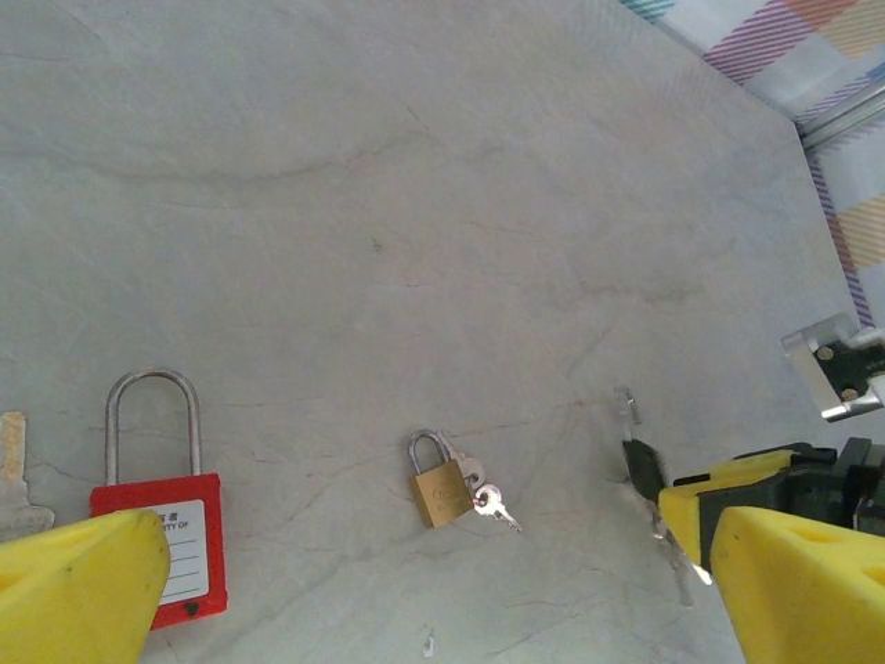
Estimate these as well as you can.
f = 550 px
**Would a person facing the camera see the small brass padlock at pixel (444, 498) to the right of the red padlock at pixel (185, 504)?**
No

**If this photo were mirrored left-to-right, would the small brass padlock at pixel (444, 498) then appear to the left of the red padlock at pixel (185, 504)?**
Yes

